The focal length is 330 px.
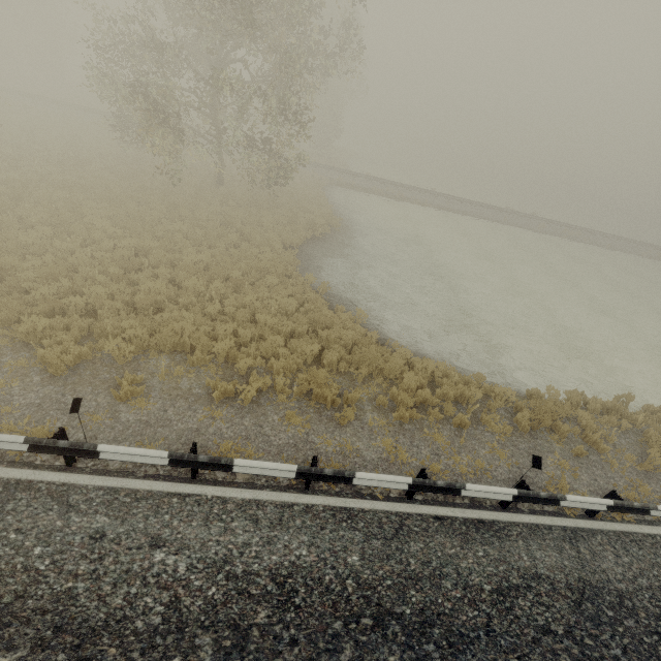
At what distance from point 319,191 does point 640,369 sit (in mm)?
22302

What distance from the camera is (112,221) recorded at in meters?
13.6

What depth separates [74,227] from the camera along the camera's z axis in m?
12.0

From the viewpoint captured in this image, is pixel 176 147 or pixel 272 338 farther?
pixel 176 147

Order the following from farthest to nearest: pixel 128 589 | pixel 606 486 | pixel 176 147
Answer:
pixel 176 147
pixel 606 486
pixel 128 589

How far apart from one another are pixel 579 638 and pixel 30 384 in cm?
1057

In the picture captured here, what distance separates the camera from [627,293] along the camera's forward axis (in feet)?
79.4

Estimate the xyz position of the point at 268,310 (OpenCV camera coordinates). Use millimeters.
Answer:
(-2072, -668, 10961)

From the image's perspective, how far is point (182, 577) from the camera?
452 centimetres

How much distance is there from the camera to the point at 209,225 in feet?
48.6

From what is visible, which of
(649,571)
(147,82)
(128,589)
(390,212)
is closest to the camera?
(128,589)

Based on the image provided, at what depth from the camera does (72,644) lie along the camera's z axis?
3791mm

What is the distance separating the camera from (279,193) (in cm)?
2203

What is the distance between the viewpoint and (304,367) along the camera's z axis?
29.3 feet

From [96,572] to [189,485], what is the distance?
1.53 m

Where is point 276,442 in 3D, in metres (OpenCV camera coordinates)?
(-1.12, 2.32, 6.85)

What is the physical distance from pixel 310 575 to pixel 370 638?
1.07 m

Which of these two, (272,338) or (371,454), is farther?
(272,338)

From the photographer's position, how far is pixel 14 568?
4.23 meters

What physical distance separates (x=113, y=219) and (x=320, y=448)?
13808 millimetres

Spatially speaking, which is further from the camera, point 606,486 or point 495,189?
point 495,189
